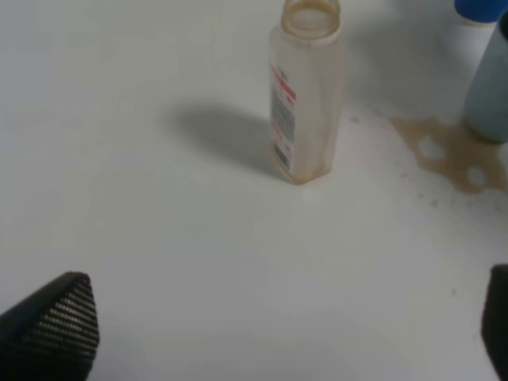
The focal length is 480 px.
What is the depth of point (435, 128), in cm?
42.5
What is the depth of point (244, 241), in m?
0.357
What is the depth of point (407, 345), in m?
0.305
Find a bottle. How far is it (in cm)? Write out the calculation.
Pixel: (306, 90)
Edge pixels: (270, 92), (342, 92)
Size in pixels = 342 - 270 = 72 px
Actual size: about 4.9 cm
Distance = focal length * actual size / size in pixels = 480 * 4.9 / 72 = 32.7 cm
